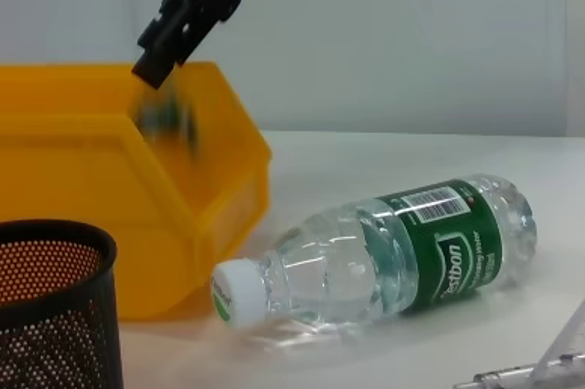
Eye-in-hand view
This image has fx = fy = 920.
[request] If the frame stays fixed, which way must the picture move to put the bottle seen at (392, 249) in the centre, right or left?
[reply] left
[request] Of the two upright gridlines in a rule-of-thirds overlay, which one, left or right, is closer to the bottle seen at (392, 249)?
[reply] right
